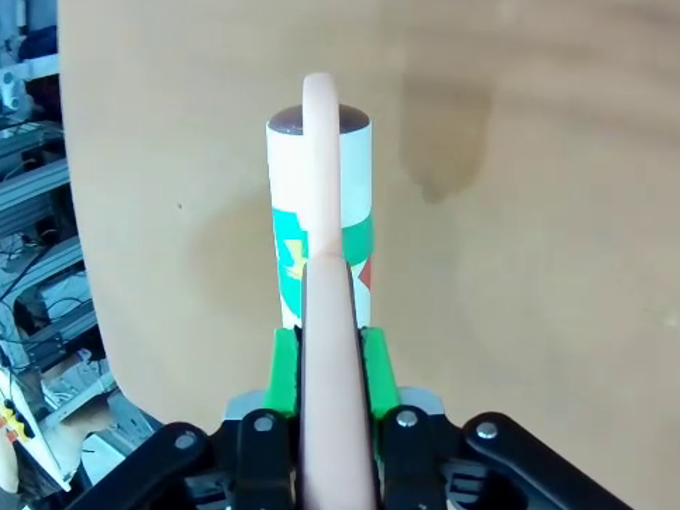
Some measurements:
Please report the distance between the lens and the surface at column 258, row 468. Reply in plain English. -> That's 3.7 inches.
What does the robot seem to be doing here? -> It seems to be holding a long pale pink object up in front of a white and green cylinder.
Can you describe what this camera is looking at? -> A gripper with black arms and green fingertips is holding a long, pale pink object over a plain tan surface. Behind the pink object is a white and green cylinder with a dark brown end. Metal framing, cables and assorted clutter are visible along the left edge.
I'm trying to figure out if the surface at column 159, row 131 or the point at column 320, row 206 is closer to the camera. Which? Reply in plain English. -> That's the point at column 320, row 206.
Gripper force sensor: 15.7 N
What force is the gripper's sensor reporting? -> 15.7 N
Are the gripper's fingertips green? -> Yes, the gripper's fingertips are bright green.
